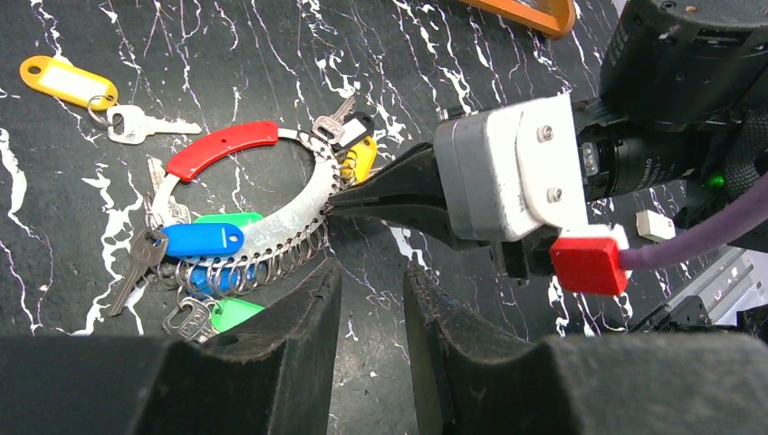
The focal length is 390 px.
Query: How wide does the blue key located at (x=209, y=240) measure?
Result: 20 mm.
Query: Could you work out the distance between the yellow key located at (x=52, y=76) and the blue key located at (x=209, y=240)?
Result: 133 mm.
